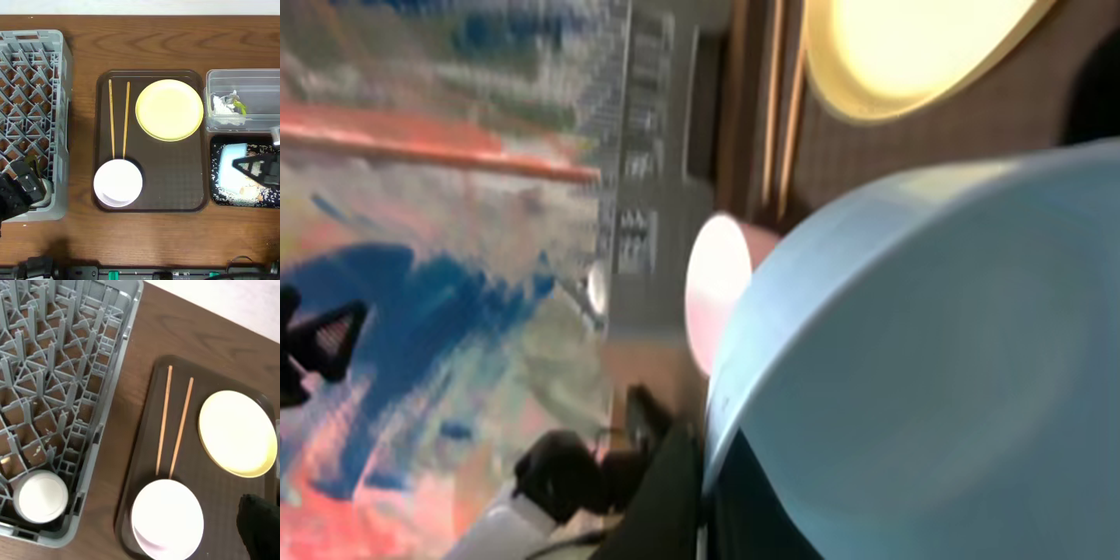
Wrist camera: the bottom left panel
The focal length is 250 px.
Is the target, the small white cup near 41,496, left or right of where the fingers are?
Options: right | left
left
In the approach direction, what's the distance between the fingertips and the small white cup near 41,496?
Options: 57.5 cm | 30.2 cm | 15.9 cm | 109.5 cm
15.9 cm
